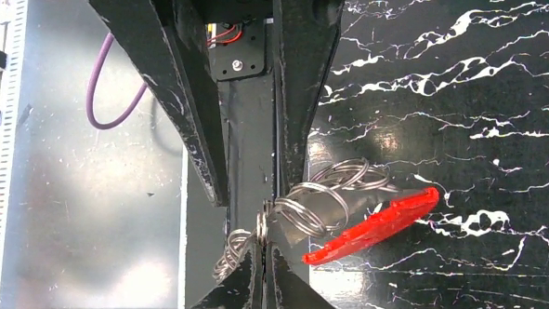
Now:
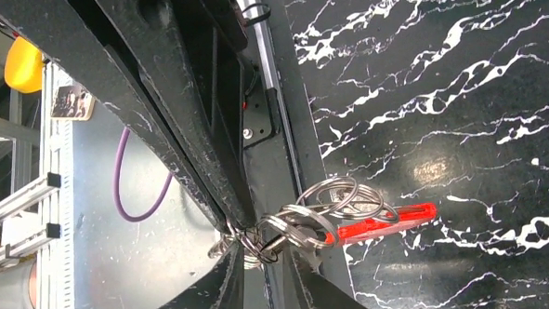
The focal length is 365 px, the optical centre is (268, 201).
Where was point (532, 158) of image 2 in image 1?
[494, 158]
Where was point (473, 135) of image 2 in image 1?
[452, 124]
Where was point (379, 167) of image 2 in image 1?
[360, 132]
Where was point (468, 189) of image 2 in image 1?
[434, 172]
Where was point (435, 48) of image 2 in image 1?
[441, 31]
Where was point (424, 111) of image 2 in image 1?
[415, 90]
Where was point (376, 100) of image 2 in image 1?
[373, 67]
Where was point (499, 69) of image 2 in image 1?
[491, 69]
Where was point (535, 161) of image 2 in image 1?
[496, 161]
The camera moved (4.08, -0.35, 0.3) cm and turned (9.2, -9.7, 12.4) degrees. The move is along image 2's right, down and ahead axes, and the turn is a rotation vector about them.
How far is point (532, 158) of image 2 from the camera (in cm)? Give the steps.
Match in image 1: (494, 158)
Lens distortion: small
Corrected for the turn = (494, 158) rotated by (-9.2, 9.7, -12.4) degrees = (574, 155)
Disparity in x = 574 - 532 = 42 px
Pixels from centre = 574 - 268 = 306 px
Depth = (focal length · move right - pixels from centre · move ahead) / disparity = (365 · 4.08 - 306 · 0.3) / 42 = (1489.2 - 91.8) / 42 = 1397.4 / 42 = 33.3 cm
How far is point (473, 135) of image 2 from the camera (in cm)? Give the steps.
Match in image 1: (452, 124)
Lens distortion: small
Corrected for the turn = (452, 124) rotated by (-9.2, 9.7, -12.4) degrees = (513, 132)
Disparity in x = 513 - 473 = 40 px
Pixels from centre = 513 - 268 = 245 px
Depth = (focal length · move right - pixels from centre · move ahead) / disparity = (365 · 4.08 - 245 · 0.3) / 40 = (1489.2 - 73.5) / 40 = 1415.7 / 40 = 35.4 cm
